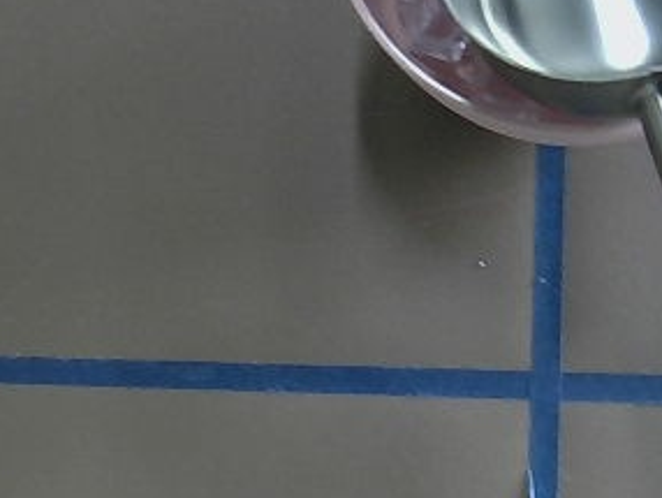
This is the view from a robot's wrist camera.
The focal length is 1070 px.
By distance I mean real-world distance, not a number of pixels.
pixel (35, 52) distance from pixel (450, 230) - 0.168 m
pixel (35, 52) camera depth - 0.411 m
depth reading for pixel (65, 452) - 0.378 m
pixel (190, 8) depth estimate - 0.405 m
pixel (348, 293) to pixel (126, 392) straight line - 0.086 m
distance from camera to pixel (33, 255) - 0.395 m
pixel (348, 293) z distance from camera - 0.374 m
